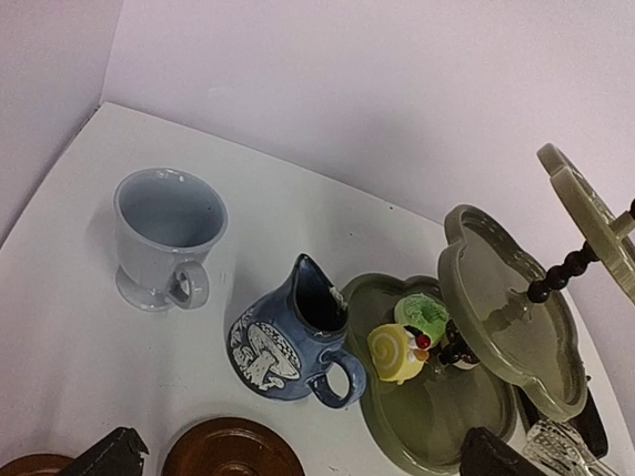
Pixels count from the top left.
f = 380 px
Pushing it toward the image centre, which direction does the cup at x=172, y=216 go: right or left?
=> right
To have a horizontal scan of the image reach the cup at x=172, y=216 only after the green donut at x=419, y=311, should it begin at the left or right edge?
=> right
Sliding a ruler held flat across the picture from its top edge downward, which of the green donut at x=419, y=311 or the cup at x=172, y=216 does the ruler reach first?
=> the cup
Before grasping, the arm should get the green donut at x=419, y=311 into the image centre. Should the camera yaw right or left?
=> right
